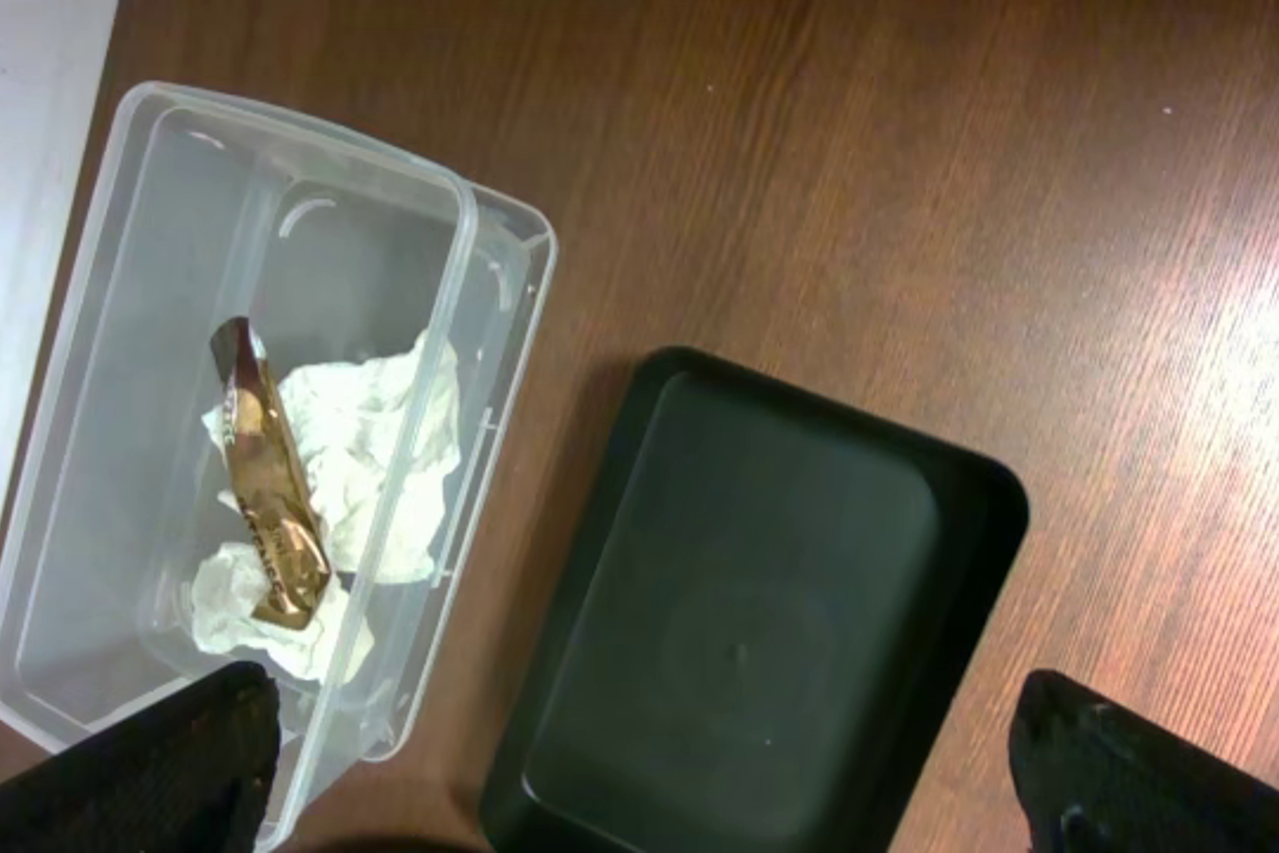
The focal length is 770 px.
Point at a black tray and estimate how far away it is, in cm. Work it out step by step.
Pixel: (797, 543)
Edge pixels: (559, 587), (938, 723)
Apparent span = sqrt((938 - 559)**2 + (723 - 587)**2) = 403 px
Actual span ~ 19.9 cm
Depth = focal length * actual span / apparent span = 770 * 19.9 / 403 = 38.0 cm
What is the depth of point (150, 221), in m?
0.37
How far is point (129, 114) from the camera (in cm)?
34.4
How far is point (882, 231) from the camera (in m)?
0.38
